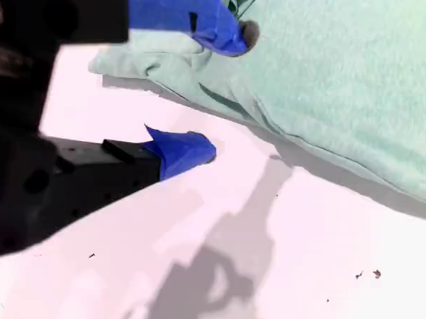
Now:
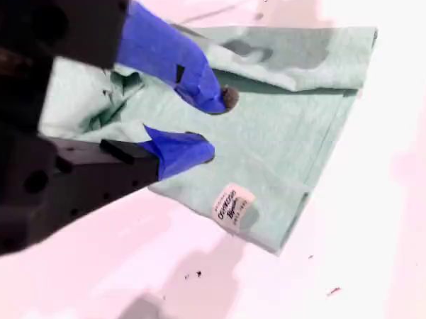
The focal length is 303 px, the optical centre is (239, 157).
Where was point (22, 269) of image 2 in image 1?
[135, 256]
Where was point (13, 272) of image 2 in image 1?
[126, 258]
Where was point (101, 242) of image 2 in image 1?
[222, 234]
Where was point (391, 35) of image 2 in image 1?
out of view
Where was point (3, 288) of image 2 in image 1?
[116, 275]
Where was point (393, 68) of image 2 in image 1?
out of view
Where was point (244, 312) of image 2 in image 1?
out of view
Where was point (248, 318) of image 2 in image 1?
out of view
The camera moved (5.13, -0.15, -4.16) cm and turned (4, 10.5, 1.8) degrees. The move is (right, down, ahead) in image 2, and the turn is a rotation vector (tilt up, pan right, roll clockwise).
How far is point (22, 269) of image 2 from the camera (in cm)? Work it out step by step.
In image 1: (135, 256)
Lens distortion: too large to triangulate
Depth by eye: about 20.7 cm
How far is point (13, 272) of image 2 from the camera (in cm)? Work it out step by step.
In image 1: (126, 258)
Lens distortion: too large to triangulate
Depth by eye: about 20.8 cm
